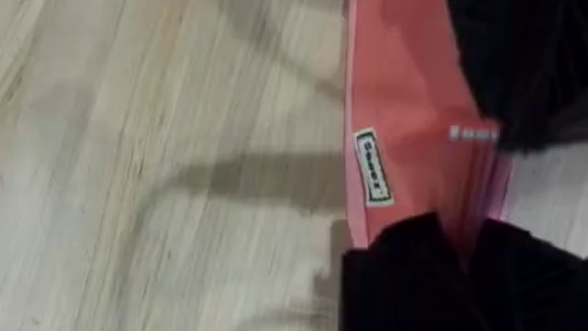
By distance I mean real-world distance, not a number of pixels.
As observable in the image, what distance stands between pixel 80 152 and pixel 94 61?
0.052 metres

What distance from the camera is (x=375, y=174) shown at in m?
0.207

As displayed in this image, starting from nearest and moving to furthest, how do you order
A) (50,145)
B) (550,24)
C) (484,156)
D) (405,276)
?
(550,24) → (405,276) → (484,156) → (50,145)

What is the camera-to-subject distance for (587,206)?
0.856ft

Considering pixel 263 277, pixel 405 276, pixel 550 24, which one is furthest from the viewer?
pixel 263 277

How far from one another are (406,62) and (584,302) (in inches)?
4.30

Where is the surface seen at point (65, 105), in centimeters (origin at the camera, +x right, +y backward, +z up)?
(-12.9, -29.7, 3.3)

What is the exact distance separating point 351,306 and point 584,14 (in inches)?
3.56

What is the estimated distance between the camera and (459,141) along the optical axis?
184 millimetres

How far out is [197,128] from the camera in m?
0.287

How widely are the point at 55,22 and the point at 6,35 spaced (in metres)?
0.030

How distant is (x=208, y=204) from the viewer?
0.926ft

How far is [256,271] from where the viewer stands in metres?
0.276

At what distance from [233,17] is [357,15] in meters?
0.094

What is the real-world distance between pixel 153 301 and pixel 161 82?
0.122m

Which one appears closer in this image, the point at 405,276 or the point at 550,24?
the point at 550,24

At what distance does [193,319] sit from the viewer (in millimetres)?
277

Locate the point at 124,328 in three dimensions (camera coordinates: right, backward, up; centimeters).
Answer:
(-9.3, -28.0, -9.0)

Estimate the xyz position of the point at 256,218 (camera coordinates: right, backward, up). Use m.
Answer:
(-0.020, -0.279, -0.030)

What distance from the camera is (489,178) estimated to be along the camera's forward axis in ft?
0.583

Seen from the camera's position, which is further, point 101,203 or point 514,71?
point 101,203

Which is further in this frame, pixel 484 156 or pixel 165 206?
pixel 165 206

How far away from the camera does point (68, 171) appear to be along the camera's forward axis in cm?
29.2
